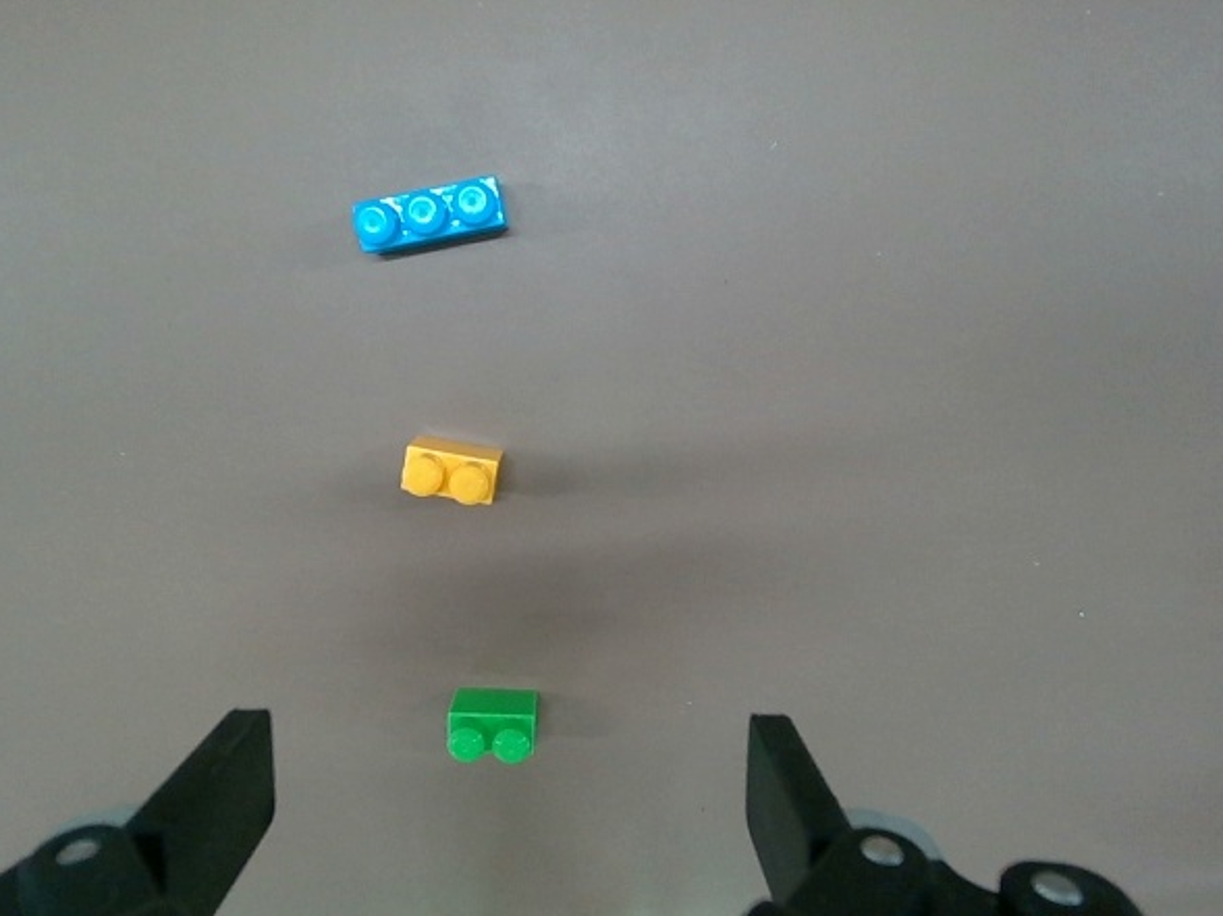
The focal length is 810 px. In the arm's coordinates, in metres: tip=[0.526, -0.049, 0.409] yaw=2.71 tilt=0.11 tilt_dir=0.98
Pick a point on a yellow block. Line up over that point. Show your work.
Yellow block: pixel (441, 468)
Spot straight below the gripper: (561, 396)
Gap right in the picture ~ -0.080 m
Gap up in the picture ~ -0.040 m
Picture right, in the arm's axes = (cos(yaw), sin(yaw)) = (cos(2.71), sin(2.71)) = (-0.908, 0.418)
Picture up, in the arm's axes = (-sin(yaw), cos(yaw)) = (-0.418, -0.908)
Move = gap right * picture right + gap up * picture up = -0.080 * (-0.908, 0.418) + (-0.040) * (-0.418, -0.908) = (0.089, 0.003) m
Target = tip + move = (0.526, -0.049) + (0.089, 0.003) = (0.615, -0.046) m
Length of the move = sqrt(0.089**2 + 0.003**2) = 0.089 m
Lined up to begin with (within 0.02 m)? 0.089 >= 0.02, so no
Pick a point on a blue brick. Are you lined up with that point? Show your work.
Blue brick: pixel (459, 210)
Spot straight below the gripper: (561, 396)
Gap right in the picture ~ -0.061 m
Gap up in the picture ~ 0.127 m
Picture right, in the arm's axes = (cos(yaw), sin(yaw)) = (cos(2.71), sin(2.71)) = (-0.908, 0.418)
Picture up, in the arm's axes = (-sin(yaw), cos(yaw)) = (-0.418, -0.908)
Move = gap right * picture right + gap up * picture up = -0.061 * (-0.908, 0.418) + 0.127 * (-0.418, -0.908) = (0.002, -0.141) m
Target = tip + move = (0.526, -0.049) + (0.002, -0.141) = (0.528, -0.190) m
Length of the move = sqrt(0.002**2 + (-0.141)**2) = 0.141 m
Lined up (within 0.02 m)? 0.141 >= 0.02, so no
